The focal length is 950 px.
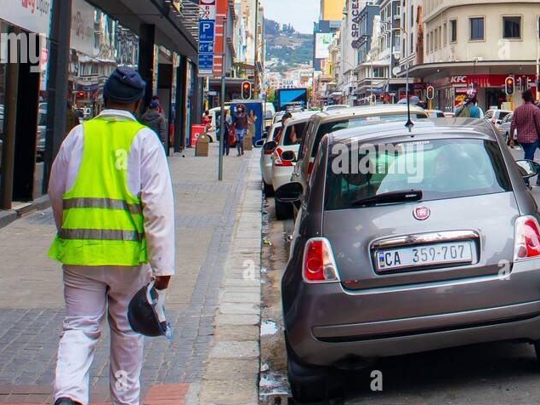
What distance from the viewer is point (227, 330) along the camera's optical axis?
717 cm

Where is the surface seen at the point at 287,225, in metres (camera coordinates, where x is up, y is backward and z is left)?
(-0.36, -15.19, -0.27)

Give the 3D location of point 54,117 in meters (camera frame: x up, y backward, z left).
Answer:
(1.41, -16.45, 3.56)

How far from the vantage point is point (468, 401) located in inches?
214

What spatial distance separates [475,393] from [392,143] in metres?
1.67

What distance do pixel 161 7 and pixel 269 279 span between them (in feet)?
53.1

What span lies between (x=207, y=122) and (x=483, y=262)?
48.7m

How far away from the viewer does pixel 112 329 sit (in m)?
4.87

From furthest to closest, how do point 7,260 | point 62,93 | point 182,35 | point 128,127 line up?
point 182,35 → point 62,93 → point 7,260 → point 128,127

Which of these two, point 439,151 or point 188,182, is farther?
point 188,182

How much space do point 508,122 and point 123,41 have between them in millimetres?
22487

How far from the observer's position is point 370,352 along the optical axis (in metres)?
5.39

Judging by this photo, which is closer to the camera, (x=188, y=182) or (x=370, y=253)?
(x=370, y=253)

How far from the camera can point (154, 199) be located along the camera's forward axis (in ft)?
15.0

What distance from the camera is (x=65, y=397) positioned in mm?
4426

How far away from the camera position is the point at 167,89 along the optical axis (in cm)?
3649

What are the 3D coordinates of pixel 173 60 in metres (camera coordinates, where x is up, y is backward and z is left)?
(5.77, -39.61, 3.91)

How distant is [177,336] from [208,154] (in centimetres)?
3188

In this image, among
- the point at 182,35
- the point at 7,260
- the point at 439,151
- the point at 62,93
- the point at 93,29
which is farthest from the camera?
the point at 182,35

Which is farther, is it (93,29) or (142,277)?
(93,29)

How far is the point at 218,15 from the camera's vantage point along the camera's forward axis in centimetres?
7147

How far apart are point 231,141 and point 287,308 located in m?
37.4

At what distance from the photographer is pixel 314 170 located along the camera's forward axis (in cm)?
628
